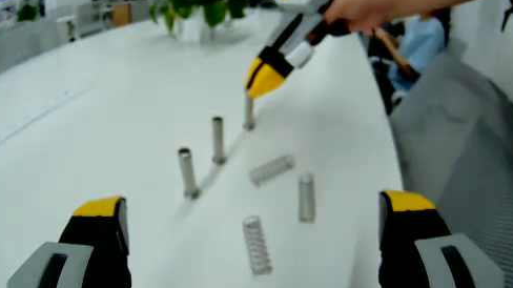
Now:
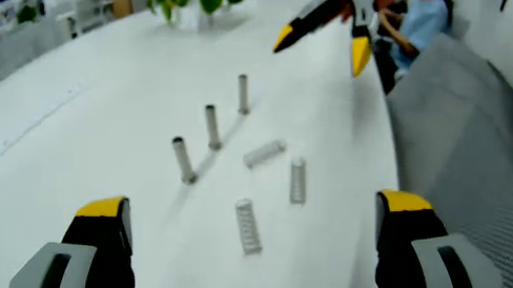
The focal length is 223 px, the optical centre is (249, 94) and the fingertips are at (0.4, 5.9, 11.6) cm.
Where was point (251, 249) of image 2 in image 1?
[260, 269]
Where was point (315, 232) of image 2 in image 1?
[325, 250]
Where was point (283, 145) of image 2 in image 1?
[290, 161]
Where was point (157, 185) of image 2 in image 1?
[159, 193]
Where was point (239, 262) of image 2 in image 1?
[246, 281]
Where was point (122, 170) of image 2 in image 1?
[121, 173]
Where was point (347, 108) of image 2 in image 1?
[353, 127]
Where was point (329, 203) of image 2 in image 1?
[338, 220]
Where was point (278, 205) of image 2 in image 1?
[286, 222]
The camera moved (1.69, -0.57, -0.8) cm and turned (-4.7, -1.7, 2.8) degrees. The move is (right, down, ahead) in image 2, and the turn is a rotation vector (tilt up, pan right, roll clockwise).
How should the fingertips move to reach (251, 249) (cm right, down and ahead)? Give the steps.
Match in image 1: (260, 269)
Lens distortion: too large to triangulate
Estimated depth ~ 15.4 cm
Right of the camera ~ 0.2 cm
Down from the camera ~ 12.9 cm
From the fingertips = (right, down, depth) - fingertips = (0.2, 12.9, 15.4) - (0.4, 5.9, 11.6) = (-0.2, 7.0, 3.8) cm
Between the fingers? no
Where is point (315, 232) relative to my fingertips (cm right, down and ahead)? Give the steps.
Match in image 1: (325, 250)
Lens distortion: too large to triangulate
Estimated depth ~ 16.4 cm
Right of the camera ~ 5.9 cm
Down from the camera ~ 12.2 cm
From the fingertips = (right, down, depth) - fingertips = (5.9, 12.2, 16.4) - (0.4, 5.9, 11.6) = (5.5, 6.3, 4.8) cm
Between the fingers? no
